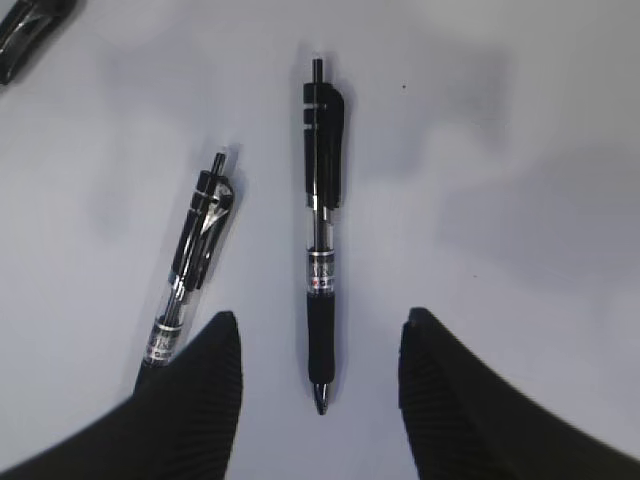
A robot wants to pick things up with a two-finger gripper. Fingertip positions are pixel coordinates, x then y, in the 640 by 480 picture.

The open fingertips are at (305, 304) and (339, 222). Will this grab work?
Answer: No

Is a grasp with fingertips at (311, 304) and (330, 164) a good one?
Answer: No

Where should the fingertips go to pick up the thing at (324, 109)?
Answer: [[280, 247], [361, 248]]

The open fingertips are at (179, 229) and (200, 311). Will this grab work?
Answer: No

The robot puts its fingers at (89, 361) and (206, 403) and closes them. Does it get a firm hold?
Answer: No

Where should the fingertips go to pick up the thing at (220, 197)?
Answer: [[148, 256], [231, 285]]

